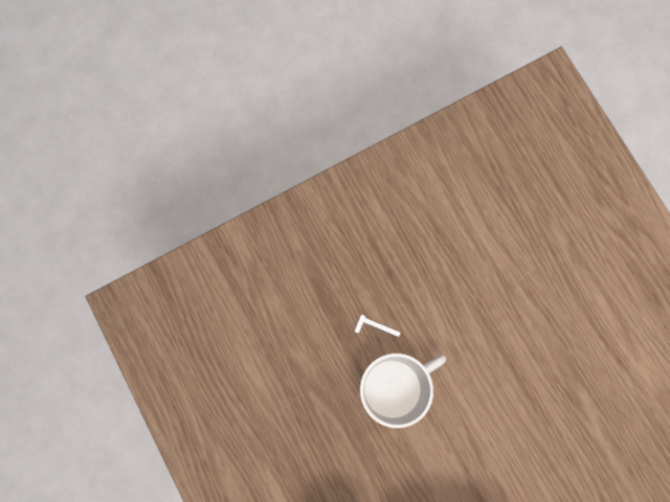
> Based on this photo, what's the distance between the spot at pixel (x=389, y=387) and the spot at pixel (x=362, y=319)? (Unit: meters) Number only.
0.10
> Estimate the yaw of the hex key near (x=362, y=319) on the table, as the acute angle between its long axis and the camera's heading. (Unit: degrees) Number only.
64
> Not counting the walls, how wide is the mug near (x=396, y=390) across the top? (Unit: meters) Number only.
0.08
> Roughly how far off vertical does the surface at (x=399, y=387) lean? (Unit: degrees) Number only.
90
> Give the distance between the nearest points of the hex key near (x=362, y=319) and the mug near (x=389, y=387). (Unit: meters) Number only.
0.03
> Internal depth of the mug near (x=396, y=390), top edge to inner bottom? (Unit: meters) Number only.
0.07
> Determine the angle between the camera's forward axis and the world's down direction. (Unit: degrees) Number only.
10
